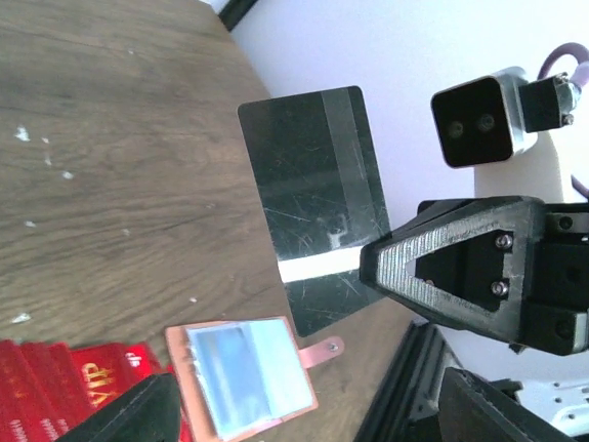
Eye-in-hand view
How much more forward travel do the fingers need to be level with the card @ (68, 374)? (Unit: cm)
12.6
is the card @ (68, 374) more right than the gripper fingers
(yes/no)
No.
